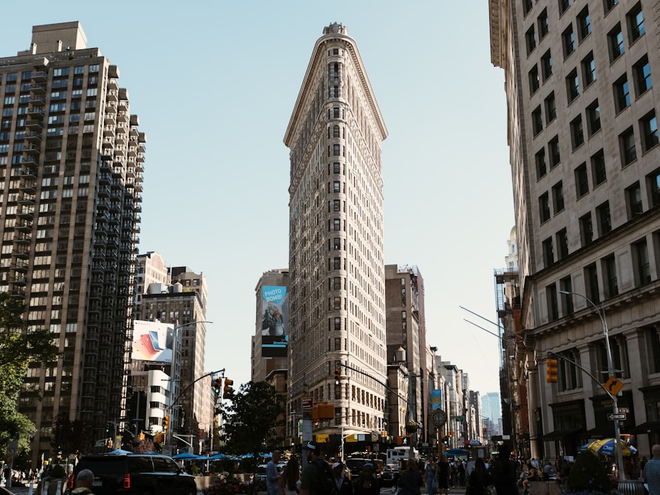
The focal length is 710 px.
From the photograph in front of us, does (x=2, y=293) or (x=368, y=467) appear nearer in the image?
(x=368, y=467)

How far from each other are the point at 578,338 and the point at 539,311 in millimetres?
5810

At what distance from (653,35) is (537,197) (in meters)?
16.1

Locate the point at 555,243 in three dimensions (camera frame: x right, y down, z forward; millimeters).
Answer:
(16086, -252, 50451)

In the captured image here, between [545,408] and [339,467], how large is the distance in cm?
3310

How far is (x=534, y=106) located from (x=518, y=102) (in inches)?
131

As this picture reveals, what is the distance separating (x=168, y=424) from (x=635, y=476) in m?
32.5

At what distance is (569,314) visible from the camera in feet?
156

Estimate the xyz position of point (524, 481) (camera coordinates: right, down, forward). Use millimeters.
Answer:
(10340, 12466, 37650)

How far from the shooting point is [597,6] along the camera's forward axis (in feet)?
152

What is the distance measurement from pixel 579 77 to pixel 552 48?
18.1 feet

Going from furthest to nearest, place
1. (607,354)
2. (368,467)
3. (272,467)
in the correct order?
(607,354) → (272,467) → (368,467)

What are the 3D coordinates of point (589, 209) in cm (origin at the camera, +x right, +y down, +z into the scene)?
(1690, -244, 4603)

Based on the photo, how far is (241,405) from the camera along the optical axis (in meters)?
57.3

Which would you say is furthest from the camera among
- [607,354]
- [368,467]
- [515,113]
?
[515,113]

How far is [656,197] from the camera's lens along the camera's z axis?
3970 cm

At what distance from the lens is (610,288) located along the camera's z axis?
43.4 m

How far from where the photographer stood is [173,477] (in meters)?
22.9

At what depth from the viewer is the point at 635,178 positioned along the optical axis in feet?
135

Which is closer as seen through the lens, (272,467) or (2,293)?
(272,467)

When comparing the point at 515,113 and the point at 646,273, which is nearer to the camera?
the point at 646,273

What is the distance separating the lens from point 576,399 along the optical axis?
46.2 meters

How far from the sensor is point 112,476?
20.7 metres
